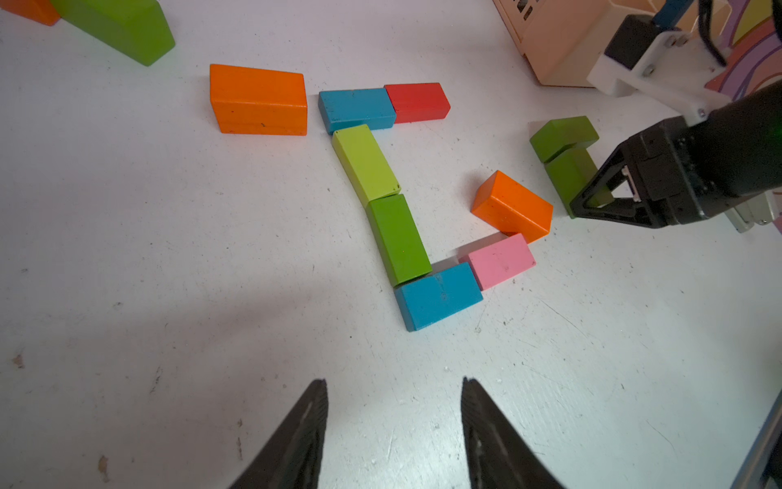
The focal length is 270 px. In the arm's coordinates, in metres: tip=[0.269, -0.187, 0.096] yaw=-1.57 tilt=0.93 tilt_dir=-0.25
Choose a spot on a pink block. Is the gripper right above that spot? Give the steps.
Pink block: at (498, 262)
Where the gripper would land: (348, 384)
Offset right in the image ≈ 0.110 m
Offset up in the image ≈ 0.081 m
Image right, in the arm's axes = (cos(yaw), sin(yaw)) = (cos(-1.57), sin(-1.57)) = (0.001, -1.000)
Image up, in the arm's axes = (-sin(yaw), cos(yaw)) = (1.000, 0.001)
Move = offset right × image right + offset up × image up = 0.110 × (0.001, -1.000) + 0.081 × (1.000, 0.001) = (0.081, -0.110) m
Target = tip + move = (0.269, -0.187) + (0.081, -0.110) = (0.350, -0.297) m
Distance to move = √(0.081² + (-0.110)²) = 0.137 m
Lined up (within 0.02 m)? 0.137 ≥ 0.02, so no
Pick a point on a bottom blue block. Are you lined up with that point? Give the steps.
Bottom blue block: at (433, 298)
Where the gripper would land: (348, 384)
Offset right in the image ≈ 0.052 m
Offset up in the image ≈ 0.050 m
Image right, in the arm's axes = (cos(yaw), sin(yaw)) = (cos(-1.57), sin(-1.57)) = (0.001, -1.000)
Image up, in the arm's axes = (-sin(yaw), cos(yaw)) = (1.000, 0.001)
Move = offset right × image right + offset up × image up = 0.052 × (0.001, -1.000) + 0.050 × (1.000, 0.001) = (0.050, -0.052) m
Target = tip + move = (0.269, -0.187) + (0.050, -0.052) = (0.319, -0.239) m
Distance to move = √(0.050² + (-0.052)²) = 0.072 m
Lined up (within 0.02 m)? 0.072 ≥ 0.02, so no
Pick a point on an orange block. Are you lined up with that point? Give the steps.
Orange block: at (259, 99)
Where the gripper would land: (348, 384)
Offset right in the image ≈ -0.077 m
Offset up in the image ≈ 0.162 m
Image right, in the arm's axes = (cos(yaw), sin(yaw)) = (cos(-1.57), sin(-1.57)) = (0.001, -1.000)
Image up, in the arm's axes = (-sin(yaw), cos(yaw)) = (1.000, 0.001)
Move = offset right × image right + offset up × image up = -0.077 × (0.001, -1.000) + 0.162 × (1.000, 0.001) = (0.162, 0.077) m
Target = tip + move = (0.269, -0.187) + (0.162, 0.077) = (0.431, -0.110) m
Distance to move = √(0.162² + 0.077²) = 0.179 m
Lined up (within 0.02 m)? 0.179 ≥ 0.02, so no
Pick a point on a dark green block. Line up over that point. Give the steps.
Dark green block: at (405, 260)
Where the gripper would land: (348, 384)
Offset right in the image ≈ 0.032 m
Offset up in the image ≈ 0.074 m
Image right, in the arm's axes = (cos(yaw), sin(yaw)) = (cos(-1.57), sin(-1.57)) = (0.001, -1.000)
Image up, in the arm's axes = (-sin(yaw), cos(yaw)) = (1.000, 0.001)
Move = offset right × image right + offset up × image up = 0.032 × (0.001, -1.000) + 0.074 × (1.000, 0.001) = (0.074, -0.032) m
Target = tip + move = (0.269, -0.187) + (0.074, -0.032) = (0.343, -0.219) m
Distance to move = √(0.074² + (-0.032)²) = 0.081 m
Lined up before the move (within 0.02 m)? 0.081 ≥ 0.02, so no
